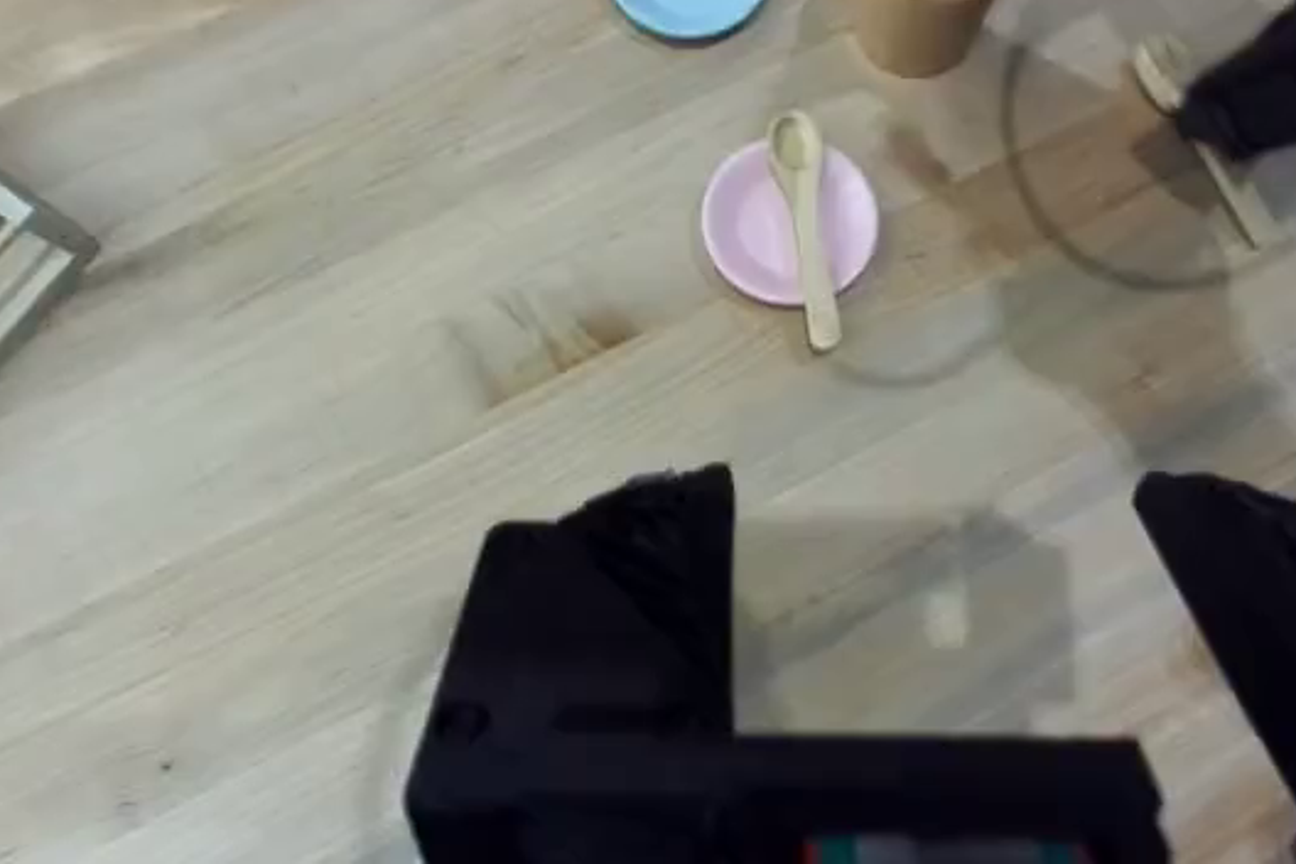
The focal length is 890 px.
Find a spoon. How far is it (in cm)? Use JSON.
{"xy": [796, 143], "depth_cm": 40.3}
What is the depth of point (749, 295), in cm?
40.3
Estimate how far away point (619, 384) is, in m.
0.397
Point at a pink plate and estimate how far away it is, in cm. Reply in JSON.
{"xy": [747, 222], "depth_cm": 40.7}
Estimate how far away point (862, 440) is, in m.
0.396
